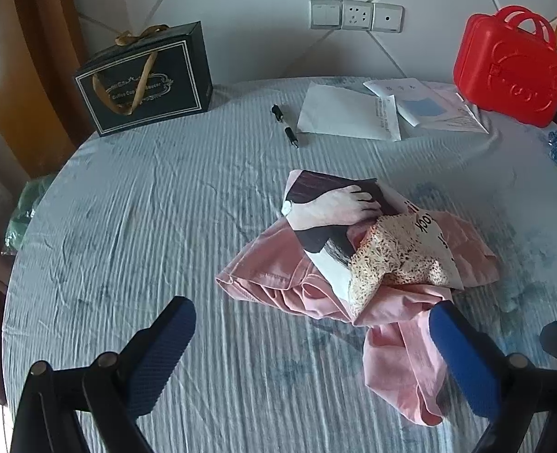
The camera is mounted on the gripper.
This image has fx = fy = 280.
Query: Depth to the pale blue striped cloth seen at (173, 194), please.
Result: Around 43.2 cm
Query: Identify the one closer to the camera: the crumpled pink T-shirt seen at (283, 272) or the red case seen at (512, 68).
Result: The crumpled pink T-shirt
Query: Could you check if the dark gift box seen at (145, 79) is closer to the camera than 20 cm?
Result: No
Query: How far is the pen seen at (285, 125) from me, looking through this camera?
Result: Around 50.3 cm
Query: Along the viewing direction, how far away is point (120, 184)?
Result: Around 46.1 cm
